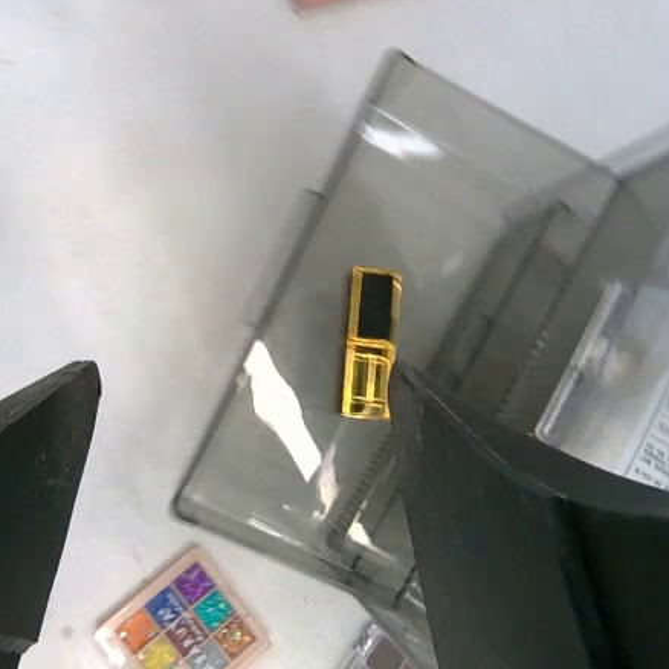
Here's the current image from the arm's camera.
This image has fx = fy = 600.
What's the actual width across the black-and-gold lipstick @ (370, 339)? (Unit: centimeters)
2.5cm
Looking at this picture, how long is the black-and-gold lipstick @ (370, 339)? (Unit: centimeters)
7.4cm
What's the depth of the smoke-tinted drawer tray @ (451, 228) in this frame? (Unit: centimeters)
39.0cm
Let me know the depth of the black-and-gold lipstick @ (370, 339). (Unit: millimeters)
292mm
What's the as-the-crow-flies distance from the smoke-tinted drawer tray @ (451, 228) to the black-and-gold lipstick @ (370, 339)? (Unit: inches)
5.4in
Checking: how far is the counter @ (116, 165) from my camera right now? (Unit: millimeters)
359mm
